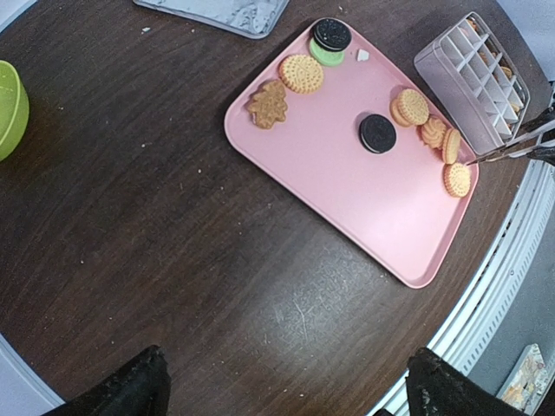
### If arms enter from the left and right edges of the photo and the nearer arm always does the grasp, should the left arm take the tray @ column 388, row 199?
No.

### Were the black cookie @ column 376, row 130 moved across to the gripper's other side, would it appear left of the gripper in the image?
Yes.

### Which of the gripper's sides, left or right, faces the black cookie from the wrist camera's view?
Right.

